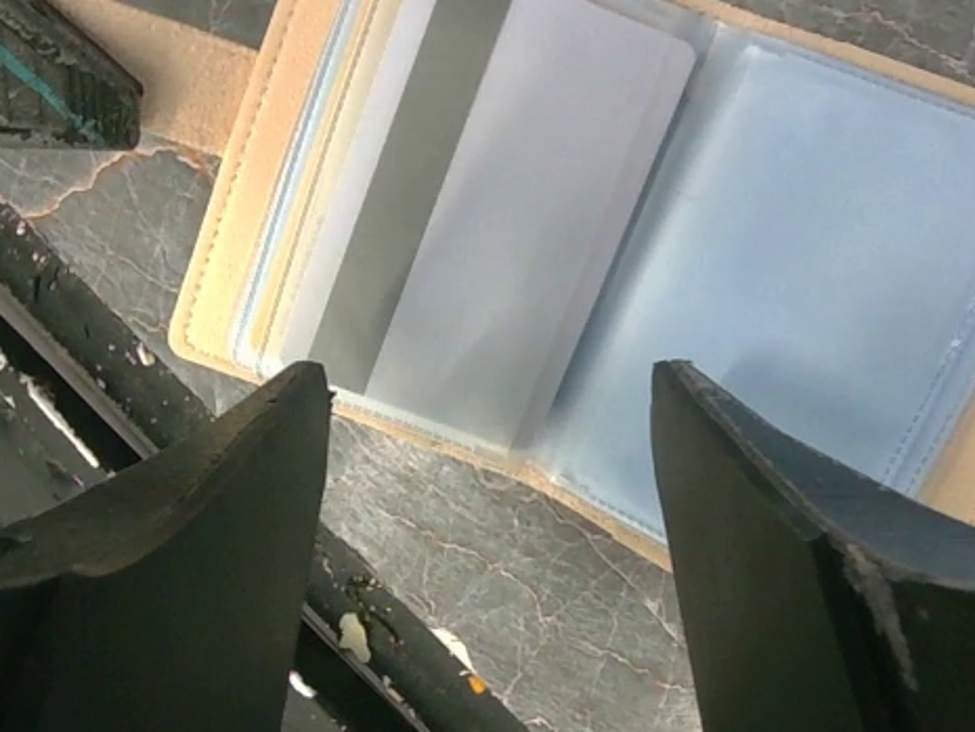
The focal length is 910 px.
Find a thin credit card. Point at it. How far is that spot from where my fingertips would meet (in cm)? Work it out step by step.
Where the fingertips would meet: at (489, 380), depth ≈ 14.9 cm
Thin credit card: at (523, 95), depth ≈ 17.1 cm
Forward = object depth - fingertip depth = 17.1 - 14.9 = 2.2 cm
Right of the fingertips ≈ 0.6 cm
Down from the fingertips ≈ -5.1 cm
Total distance = √(forward² + right² + down²) = √(2.2² + 0.6² + (-5.1)²) = 5.6 cm
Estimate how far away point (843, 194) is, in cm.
16.0
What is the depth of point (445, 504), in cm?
20.1
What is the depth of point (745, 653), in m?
0.093
